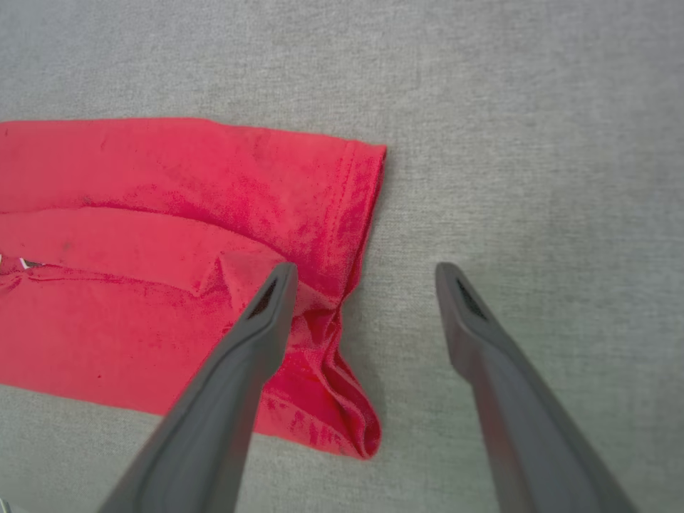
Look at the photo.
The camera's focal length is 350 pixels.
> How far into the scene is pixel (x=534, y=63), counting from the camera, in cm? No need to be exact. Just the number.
14
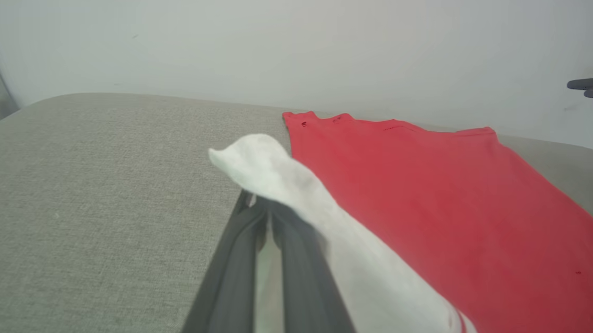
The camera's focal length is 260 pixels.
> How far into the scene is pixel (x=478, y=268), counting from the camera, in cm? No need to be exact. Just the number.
22
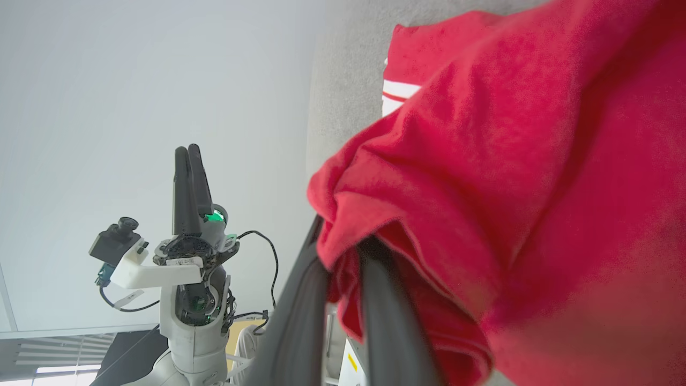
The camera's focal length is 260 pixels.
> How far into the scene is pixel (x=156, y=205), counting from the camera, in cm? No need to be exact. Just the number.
67
